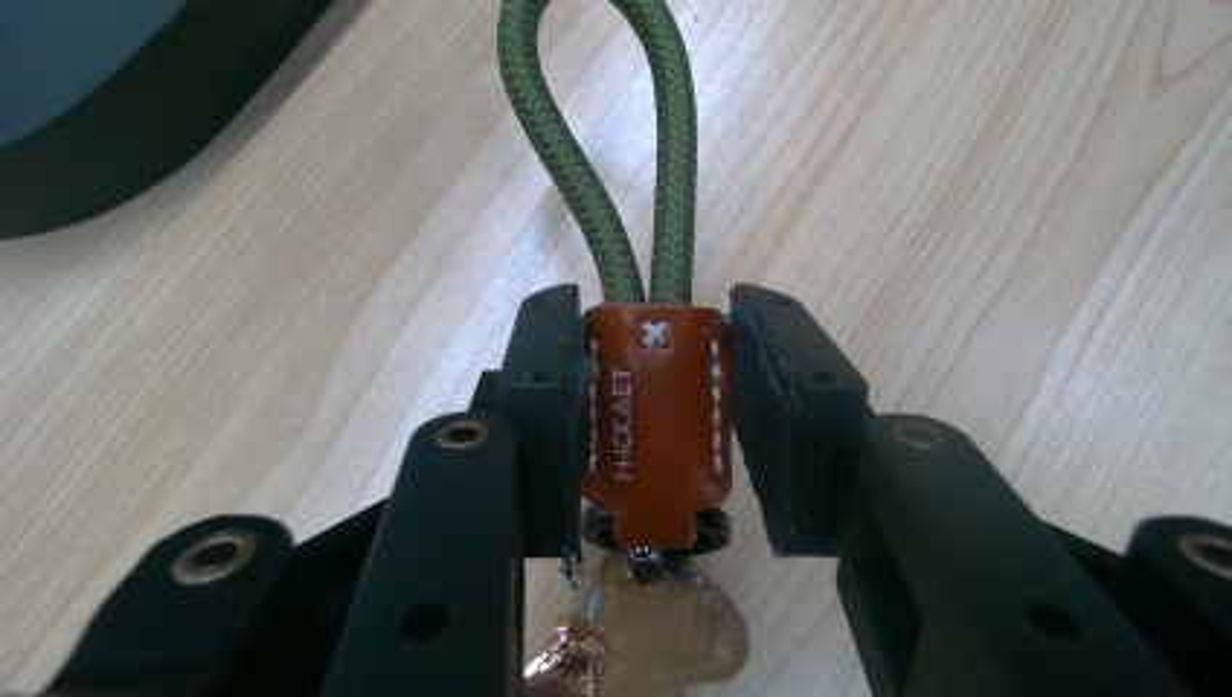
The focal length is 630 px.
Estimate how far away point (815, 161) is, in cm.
15.7
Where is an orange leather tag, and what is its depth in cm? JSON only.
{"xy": [655, 477], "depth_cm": 9.0}
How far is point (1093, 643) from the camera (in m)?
0.049
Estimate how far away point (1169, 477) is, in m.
0.144
